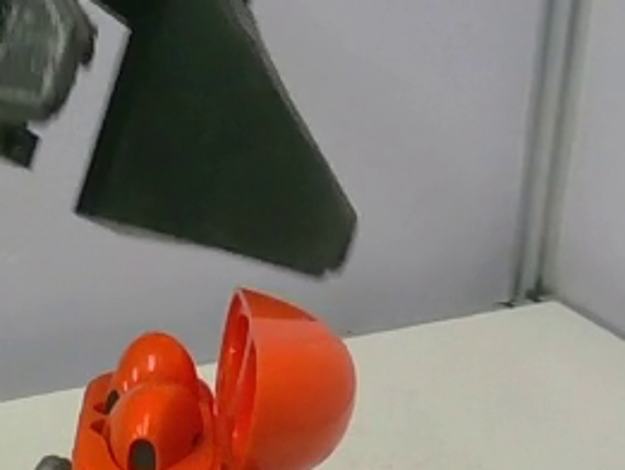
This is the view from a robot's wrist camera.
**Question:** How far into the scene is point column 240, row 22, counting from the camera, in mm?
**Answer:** roughly 215 mm

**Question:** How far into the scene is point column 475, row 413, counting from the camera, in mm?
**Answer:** roughly 704 mm

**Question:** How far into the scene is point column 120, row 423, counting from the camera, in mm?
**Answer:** roughly 118 mm

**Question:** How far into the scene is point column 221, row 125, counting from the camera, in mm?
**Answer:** roughly 207 mm

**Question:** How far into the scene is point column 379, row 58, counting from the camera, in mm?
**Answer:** roughly 840 mm

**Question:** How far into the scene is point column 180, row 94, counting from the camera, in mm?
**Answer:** roughly 215 mm

